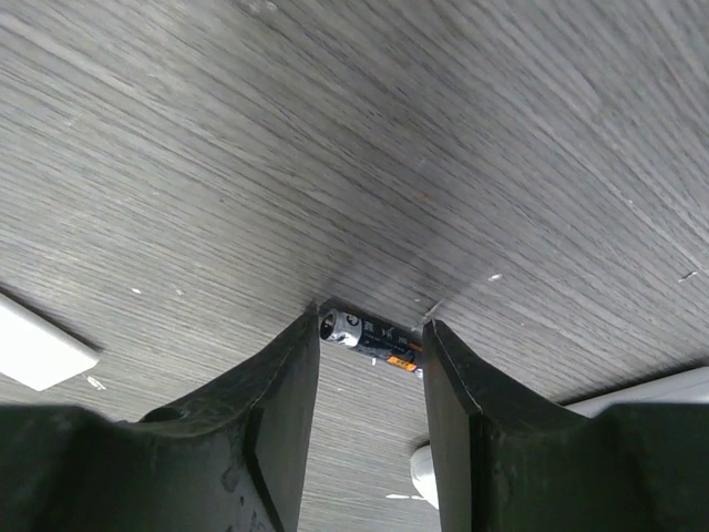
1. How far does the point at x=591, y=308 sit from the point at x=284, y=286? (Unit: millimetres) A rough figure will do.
100 millimeters
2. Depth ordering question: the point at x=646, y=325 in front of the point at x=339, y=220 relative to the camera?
No
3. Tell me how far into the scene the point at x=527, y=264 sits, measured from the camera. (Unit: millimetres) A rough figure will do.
138 millimeters
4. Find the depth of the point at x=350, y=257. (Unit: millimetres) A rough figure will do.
134 millimeters
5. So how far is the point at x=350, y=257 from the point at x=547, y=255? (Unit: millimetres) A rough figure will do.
57 millimeters
